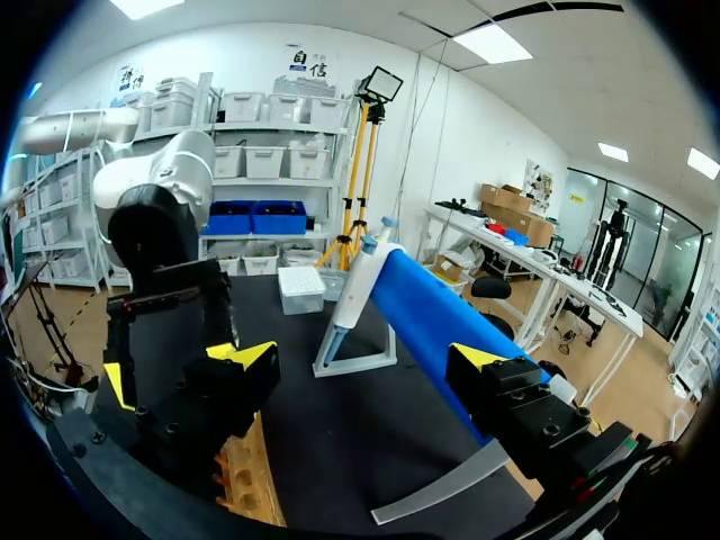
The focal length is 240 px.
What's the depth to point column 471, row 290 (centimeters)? Approximately 133.9 cm
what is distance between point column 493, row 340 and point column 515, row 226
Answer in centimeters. Approximately 306.0 cm
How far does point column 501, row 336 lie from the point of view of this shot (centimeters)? Approximately 14.1 cm
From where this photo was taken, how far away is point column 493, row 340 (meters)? Approximately 0.143 m
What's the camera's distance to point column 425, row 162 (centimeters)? Approximately 253.2 cm
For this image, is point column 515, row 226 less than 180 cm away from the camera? No
